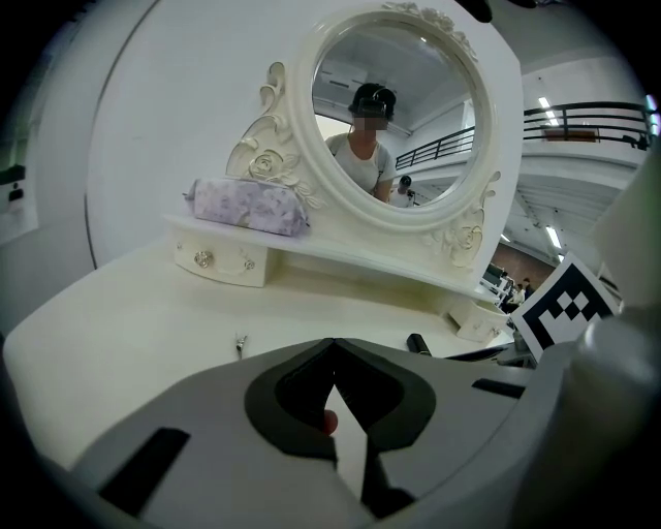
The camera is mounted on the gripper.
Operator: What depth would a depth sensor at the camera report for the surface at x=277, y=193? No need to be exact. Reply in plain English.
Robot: Measured from the camera, the surface at x=277, y=193 is 0.18 m away.
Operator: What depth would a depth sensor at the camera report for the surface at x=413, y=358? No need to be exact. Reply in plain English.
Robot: Measured from the camera, the surface at x=413, y=358 is 0.07 m away.
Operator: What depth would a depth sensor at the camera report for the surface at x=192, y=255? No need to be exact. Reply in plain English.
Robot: Measured from the camera, the surface at x=192, y=255 is 0.19 m away.
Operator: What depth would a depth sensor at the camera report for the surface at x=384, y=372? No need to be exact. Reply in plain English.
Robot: Measured from the camera, the surface at x=384, y=372 is 0.06 m away.
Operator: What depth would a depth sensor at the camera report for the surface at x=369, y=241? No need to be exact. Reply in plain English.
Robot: Measured from the camera, the surface at x=369, y=241 is 0.33 m away.
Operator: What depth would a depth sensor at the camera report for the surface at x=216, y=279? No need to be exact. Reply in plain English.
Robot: Measured from the camera, the surface at x=216, y=279 is 0.21 m away.
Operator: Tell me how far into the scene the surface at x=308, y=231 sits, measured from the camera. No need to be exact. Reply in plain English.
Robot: The distance from the camera to the surface at x=308, y=231 is 0.27 m.
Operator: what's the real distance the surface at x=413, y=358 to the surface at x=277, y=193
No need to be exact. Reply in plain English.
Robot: Taking depth into account, the surface at x=413, y=358 and the surface at x=277, y=193 are 0.21 m apart.
